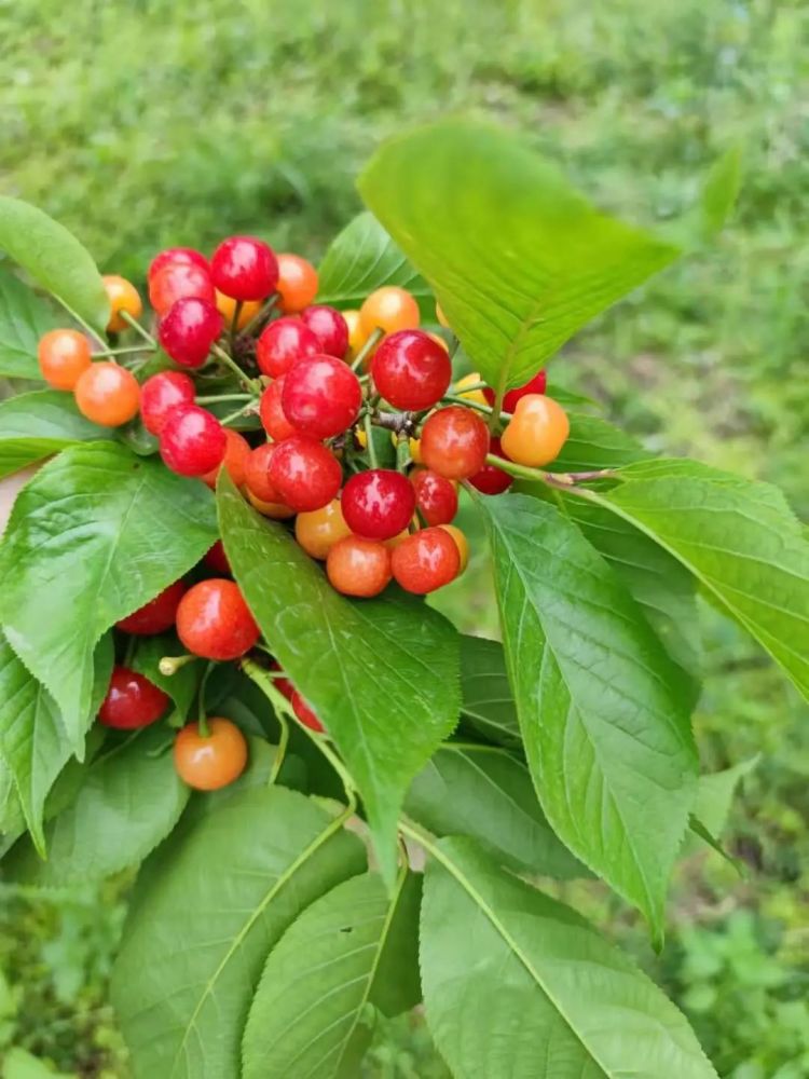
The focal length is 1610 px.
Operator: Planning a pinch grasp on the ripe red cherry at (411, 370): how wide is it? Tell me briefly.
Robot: About 0.017 m.
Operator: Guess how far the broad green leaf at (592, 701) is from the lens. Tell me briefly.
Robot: Depth: 0.366 m.
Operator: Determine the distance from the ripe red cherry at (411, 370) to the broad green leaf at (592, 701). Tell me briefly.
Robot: Around 0.086 m, point to point.
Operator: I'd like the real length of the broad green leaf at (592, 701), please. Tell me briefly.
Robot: Roughly 0.105 m.
